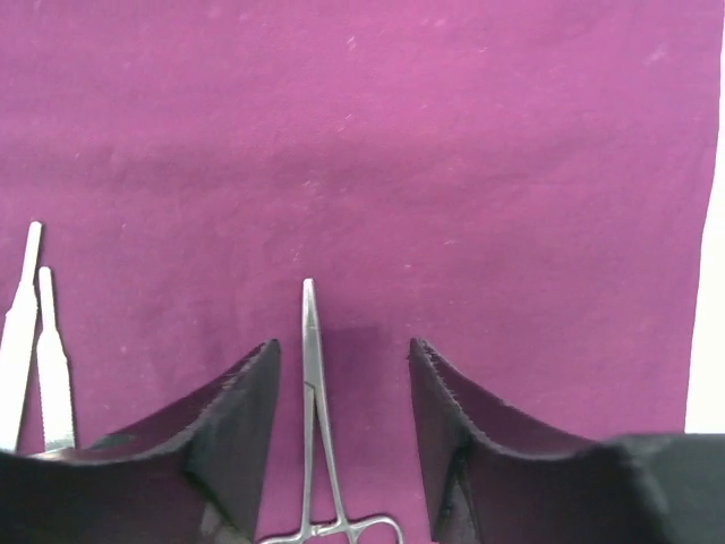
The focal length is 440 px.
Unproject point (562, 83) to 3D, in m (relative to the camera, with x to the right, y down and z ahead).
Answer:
(0.081, -0.081, 0.184)

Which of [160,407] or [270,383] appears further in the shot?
[160,407]

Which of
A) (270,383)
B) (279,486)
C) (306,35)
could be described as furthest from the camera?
(279,486)

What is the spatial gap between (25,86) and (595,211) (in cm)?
22.4

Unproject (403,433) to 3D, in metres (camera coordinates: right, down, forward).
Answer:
(0.015, 0.069, 0.193)

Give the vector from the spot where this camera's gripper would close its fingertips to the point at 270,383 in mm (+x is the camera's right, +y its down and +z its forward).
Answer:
(-22, 8, -14)

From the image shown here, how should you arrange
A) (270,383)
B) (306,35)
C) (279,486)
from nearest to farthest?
(270,383), (306,35), (279,486)

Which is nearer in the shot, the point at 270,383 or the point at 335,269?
the point at 270,383

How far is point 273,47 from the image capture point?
6.28 inches

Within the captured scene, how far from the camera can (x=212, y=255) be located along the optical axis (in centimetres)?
16.6

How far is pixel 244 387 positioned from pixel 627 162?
18.7 cm

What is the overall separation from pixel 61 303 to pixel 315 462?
116mm

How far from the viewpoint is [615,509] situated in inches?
1.48

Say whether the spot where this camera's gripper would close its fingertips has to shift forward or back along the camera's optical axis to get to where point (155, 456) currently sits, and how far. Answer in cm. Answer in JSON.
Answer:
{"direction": "back", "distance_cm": 8.5}

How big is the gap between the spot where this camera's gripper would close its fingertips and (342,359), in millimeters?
36

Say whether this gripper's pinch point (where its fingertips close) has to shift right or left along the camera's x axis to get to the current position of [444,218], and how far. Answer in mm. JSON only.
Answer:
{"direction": "right", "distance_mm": 39}

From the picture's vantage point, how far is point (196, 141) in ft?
0.522

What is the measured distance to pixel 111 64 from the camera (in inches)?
5.91

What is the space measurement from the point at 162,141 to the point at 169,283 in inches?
2.04

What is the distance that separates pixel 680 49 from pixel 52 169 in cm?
25.8

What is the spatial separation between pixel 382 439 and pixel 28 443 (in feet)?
0.446

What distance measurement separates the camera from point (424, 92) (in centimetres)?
17.3

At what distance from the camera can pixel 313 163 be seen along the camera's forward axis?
16.8 centimetres

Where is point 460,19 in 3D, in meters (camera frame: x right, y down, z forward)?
(0.035, -0.100, 0.172)

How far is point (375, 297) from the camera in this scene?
18.1cm

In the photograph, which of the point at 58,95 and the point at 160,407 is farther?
the point at 160,407

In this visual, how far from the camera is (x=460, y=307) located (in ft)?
0.622
